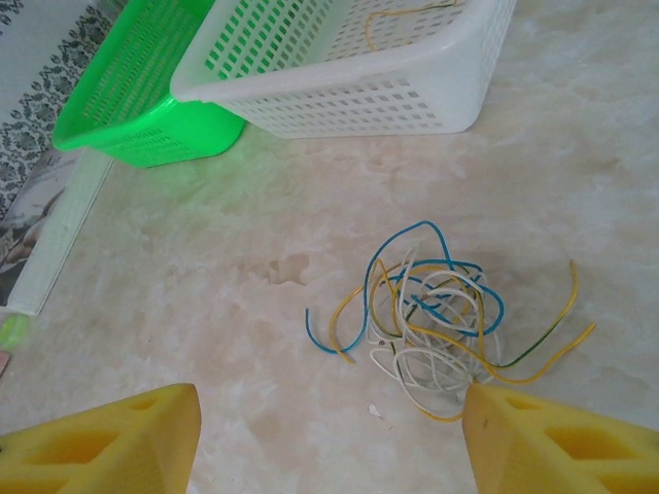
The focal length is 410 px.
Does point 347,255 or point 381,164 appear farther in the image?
point 381,164

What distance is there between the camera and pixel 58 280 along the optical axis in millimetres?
516

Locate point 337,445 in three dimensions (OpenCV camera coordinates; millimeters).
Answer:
(4, 113, 235)

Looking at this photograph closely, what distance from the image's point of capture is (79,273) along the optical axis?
0.495m

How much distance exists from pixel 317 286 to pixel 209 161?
9.42 inches

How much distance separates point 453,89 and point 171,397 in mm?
222

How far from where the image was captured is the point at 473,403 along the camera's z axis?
0.291ft

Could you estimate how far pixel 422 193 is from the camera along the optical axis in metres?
0.284

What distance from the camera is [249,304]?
0.322 m

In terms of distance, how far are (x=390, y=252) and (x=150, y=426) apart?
0.220m

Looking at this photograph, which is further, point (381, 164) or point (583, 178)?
point (381, 164)

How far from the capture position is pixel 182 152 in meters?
0.441

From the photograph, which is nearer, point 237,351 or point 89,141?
point 237,351

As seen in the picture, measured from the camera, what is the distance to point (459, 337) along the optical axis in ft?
0.738

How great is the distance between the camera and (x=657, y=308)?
0.186 metres

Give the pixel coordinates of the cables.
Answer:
[432,319]

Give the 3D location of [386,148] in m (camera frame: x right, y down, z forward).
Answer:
(0.045, -0.081, 0.321)

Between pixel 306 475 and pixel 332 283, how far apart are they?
0.402ft
